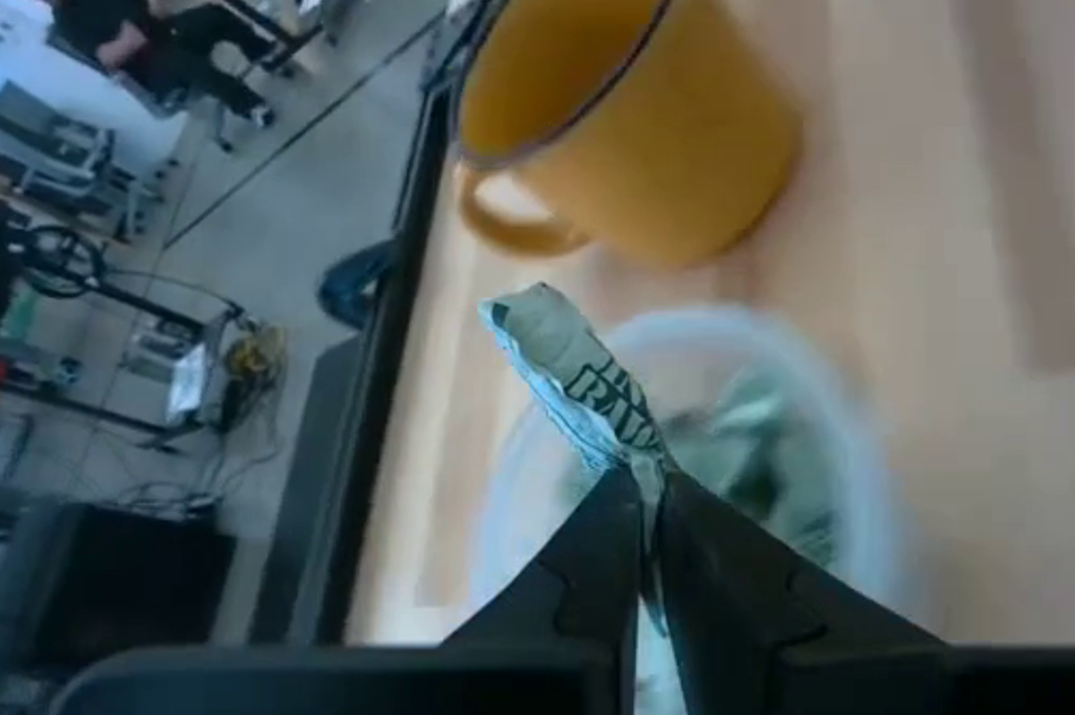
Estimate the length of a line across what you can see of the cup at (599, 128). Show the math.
Actual size: about 13.1 cm
Edge pixels: (457, 128), (799, 128)
Size in pixels = 799 - 457 = 342 px
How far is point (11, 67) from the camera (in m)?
3.991
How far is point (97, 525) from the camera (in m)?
2.199
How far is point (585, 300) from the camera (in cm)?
32.5
